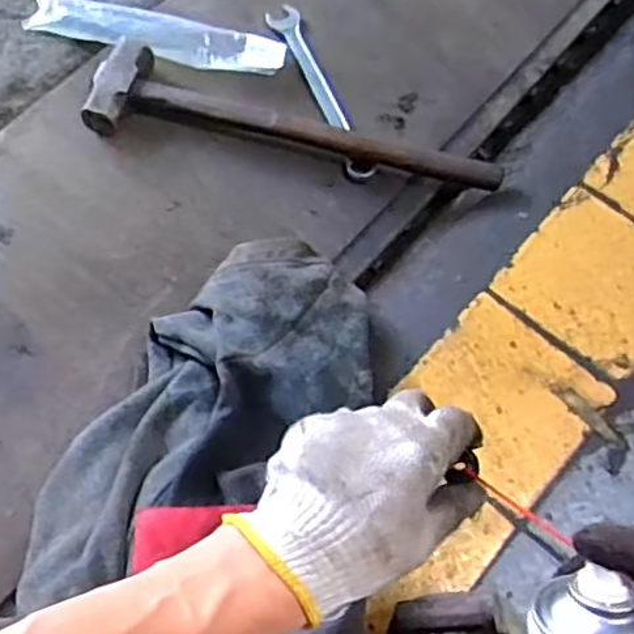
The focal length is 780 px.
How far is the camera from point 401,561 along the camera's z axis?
422mm

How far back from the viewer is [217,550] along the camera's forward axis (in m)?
0.399

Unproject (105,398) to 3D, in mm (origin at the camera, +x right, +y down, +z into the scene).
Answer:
(-187, 72, 688)

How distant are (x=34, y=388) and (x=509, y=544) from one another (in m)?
0.427

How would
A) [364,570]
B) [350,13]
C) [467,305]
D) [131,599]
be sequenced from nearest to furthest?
[131,599] < [364,570] < [467,305] < [350,13]

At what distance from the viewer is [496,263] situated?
0.738 meters

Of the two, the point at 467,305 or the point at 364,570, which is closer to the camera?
the point at 364,570

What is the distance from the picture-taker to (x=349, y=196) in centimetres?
78.7

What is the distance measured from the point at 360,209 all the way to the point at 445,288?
0.396ft

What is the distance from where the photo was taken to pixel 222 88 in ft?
2.763

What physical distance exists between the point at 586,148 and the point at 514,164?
7.2 centimetres

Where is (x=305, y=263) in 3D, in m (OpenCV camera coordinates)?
(-0.011, -0.048, 0.704)

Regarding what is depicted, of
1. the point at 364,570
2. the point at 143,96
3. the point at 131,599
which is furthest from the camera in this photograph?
the point at 143,96

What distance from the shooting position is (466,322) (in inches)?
27.94

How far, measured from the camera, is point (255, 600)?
38.1 centimetres

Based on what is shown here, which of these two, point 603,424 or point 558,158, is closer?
point 603,424

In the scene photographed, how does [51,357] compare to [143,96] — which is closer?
[51,357]

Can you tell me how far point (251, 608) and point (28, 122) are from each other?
0.614m

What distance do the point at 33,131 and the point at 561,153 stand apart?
534 mm

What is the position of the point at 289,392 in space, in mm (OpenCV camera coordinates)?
(-22, 62, 633)

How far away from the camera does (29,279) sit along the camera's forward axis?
28.95 inches

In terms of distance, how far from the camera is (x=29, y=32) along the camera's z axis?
85.7 cm

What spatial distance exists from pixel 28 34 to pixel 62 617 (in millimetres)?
707
